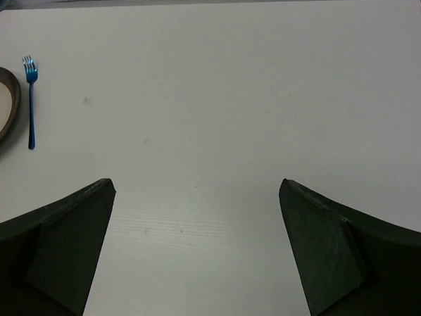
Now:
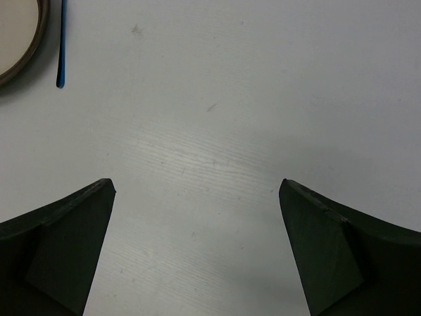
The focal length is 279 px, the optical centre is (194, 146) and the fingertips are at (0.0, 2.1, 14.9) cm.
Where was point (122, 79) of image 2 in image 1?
[79, 134]
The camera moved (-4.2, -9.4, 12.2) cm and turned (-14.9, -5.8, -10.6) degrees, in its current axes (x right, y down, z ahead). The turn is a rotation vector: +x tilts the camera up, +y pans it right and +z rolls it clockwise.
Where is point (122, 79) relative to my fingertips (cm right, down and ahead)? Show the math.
Match in image 1: (79, 134)
Lens distortion: small
Corrected for the turn = (79, 134) rotated by (14.9, 5.8, 10.6) degrees = (116, 42)
Parallax in y = 42 - 79 = -37 px
Pixels from centre = 42 - 146 = -104 px
Depth = (focal length × move down - pixels from centre × move ahead) / parallax = (279 × (-9.4) - (-104) × 12.2) / (-37) = (-2622.6 - (-1268.8)) / (-37) = -1353.8 / (-37) = 36.6 cm
Right of the camera ≈ -9.6 cm
Down from the camera ≈ -8.8 cm
From the fingertips = (right, down, depth) - fingertips = (-9.6, -8.8, 36.6) - (0.0, 2.1, 14.9) = (-9.6, -10.9, 21.7) cm
Between the fingers? no
